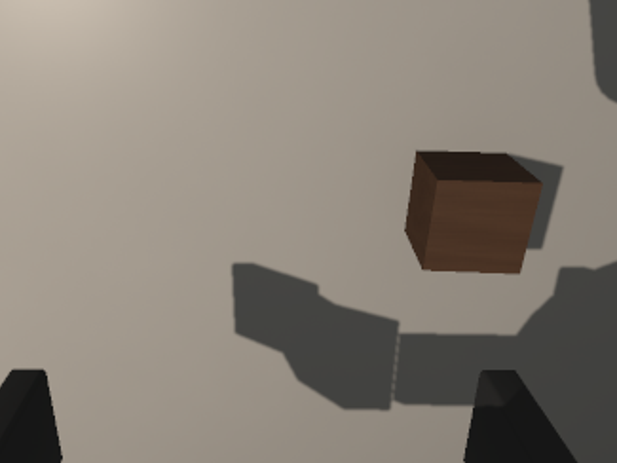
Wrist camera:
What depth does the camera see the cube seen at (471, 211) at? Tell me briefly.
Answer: 0.158 m or so.
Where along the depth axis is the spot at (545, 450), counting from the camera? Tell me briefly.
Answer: About 0.098 m from the camera.
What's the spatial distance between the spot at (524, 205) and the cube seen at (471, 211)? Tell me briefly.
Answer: Looks like 0.014 m.
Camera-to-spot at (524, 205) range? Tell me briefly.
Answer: Depth: 0.158 m.
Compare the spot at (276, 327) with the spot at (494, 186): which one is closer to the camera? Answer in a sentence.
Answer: I'd say the spot at (494, 186).
